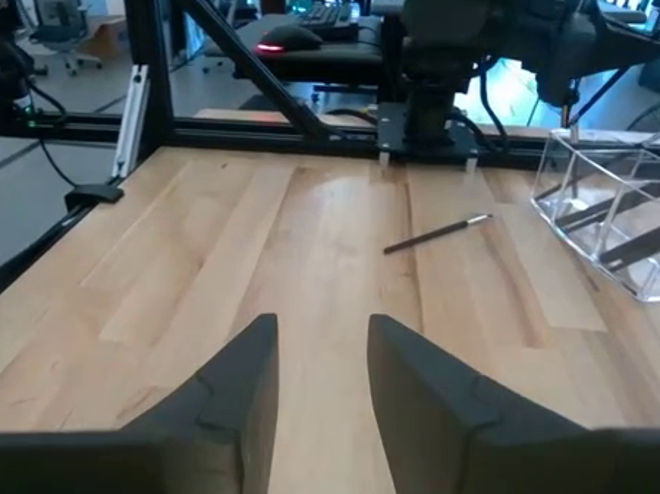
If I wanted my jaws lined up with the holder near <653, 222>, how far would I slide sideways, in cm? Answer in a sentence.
Centering the tool tip on the holder near <653, 222> calls for a sideways translation of 29.6 cm to the right.
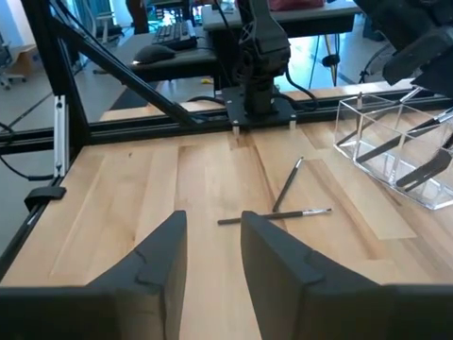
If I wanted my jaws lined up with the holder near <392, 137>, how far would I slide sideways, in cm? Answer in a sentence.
Centering the tool tip on the holder near <392, 137> calls for a sideways translation of 26.2 cm to the right.
